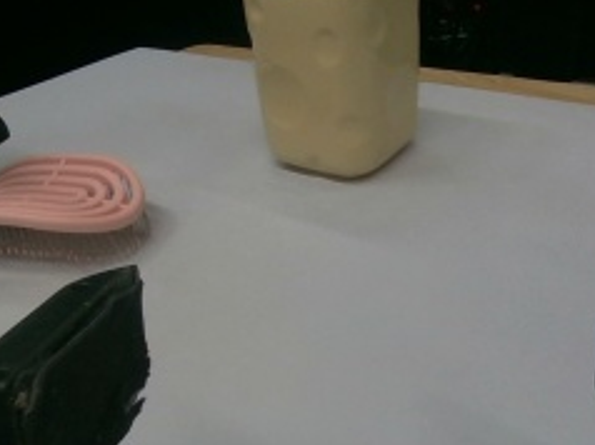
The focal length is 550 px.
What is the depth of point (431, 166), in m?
0.34
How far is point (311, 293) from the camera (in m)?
0.25
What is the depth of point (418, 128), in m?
0.39
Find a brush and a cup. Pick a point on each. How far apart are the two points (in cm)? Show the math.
Brush: pixel (43, 203), depth ≈ 29.0 cm
Cup: pixel (333, 66), depth ≈ 29.1 cm
Difference across the image ≈ 17.2 cm
Depth difference = 29.1 − 29.0 = 0.1 cm
Straight-line distance = √(difference across the image² + depth difference²) = √(17.2² + 0.1²) = 17.2 cm
